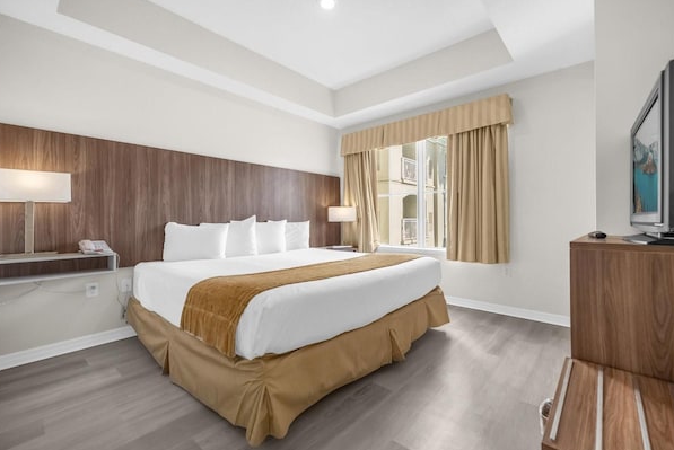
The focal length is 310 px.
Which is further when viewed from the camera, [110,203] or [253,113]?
[253,113]

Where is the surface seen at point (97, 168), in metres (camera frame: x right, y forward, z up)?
(-2.08, 2.74, 0.49)

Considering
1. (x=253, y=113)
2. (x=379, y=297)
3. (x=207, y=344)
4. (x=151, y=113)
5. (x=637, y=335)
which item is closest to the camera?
(x=637, y=335)

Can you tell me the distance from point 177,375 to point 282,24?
311 centimetres

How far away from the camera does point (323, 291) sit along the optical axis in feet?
5.75

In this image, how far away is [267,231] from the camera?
376cm

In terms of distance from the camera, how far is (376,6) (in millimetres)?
2726

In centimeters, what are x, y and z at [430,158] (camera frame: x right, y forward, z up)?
(134, 436, 95)

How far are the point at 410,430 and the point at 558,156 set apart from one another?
2.99 metres

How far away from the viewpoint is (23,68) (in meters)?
2.45

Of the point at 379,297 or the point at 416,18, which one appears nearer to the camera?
the point at 379,297

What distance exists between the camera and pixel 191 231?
3.08 metres

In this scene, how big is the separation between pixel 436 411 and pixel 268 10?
11.1ft

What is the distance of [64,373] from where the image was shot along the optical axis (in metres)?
2.20

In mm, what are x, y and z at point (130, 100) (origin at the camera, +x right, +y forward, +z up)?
(-1943, 2965, 1168)

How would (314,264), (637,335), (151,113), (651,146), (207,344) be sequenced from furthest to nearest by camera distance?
1. (151,113)
2. (314,264)
3. (207,344)
4. (651,146)
5. (637,335)

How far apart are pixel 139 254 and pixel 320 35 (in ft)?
9.18

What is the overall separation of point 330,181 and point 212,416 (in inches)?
147

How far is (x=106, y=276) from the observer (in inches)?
111

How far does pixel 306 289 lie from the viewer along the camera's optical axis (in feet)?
5.64

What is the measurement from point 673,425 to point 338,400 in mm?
1480

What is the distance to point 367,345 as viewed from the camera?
2003 millimetres

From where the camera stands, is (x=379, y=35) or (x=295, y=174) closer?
(x=379, y=35)
